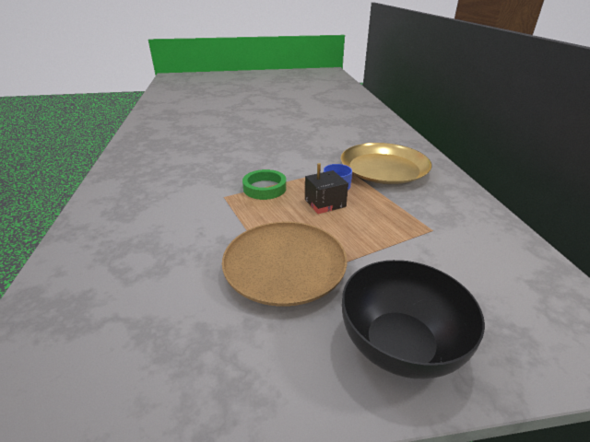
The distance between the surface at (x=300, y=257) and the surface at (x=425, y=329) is 8.9 inches.
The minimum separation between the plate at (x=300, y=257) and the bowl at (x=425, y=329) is 1.4 inches.
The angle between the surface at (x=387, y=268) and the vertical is 5 deg.
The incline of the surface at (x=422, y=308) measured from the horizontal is 38 deg.
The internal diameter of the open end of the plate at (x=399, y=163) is 8.5 inches.
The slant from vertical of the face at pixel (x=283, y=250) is 90 deg.
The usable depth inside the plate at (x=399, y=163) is 0.8 inches.
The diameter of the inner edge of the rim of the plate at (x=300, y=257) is 7.7 inches.
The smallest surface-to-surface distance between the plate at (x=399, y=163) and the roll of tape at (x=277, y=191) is 5.8 inches.
